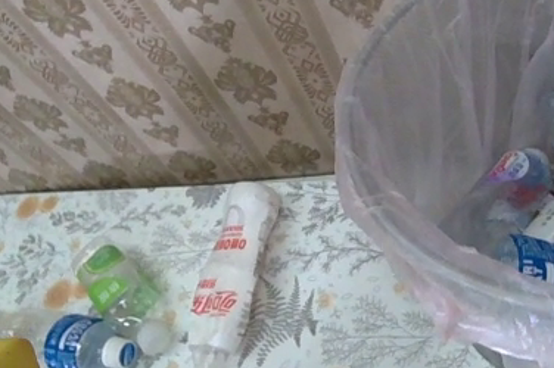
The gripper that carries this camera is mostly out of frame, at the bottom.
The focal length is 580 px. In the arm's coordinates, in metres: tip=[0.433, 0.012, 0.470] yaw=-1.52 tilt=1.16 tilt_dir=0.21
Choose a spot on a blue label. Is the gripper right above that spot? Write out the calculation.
Blue label: at (544, 261)
Spot straight below the gripper: below the picture
Gap right in the picture: about 0.066 m
Gap up in the picture: about 0.149 m
Picture right, in the arm's axes = (cos(yaw), sin(yaw)) = (cos(-1.52), sin(-1.52)) = (0.051, -0.999)
Picture up, in the arm's axes = (-sin(yaw), cos(yaw)) = (0.999, 0.051)
Move = gap right * picture right + gap up * picture up = 0.066 * (0.051, -0.999) + 0.149 * (0.999, 0.051) = (0.152, -0.058) m
New position = tip + move = (0.433, 0.012) + (0.152, -0.058) = (0.585, -0.046) m
Length of the move = sqrt(0.152^2 + (-0.058)^2) = 0.163 m
Lined up (within 0.02 m)? 0.163 >= 0.02, so no
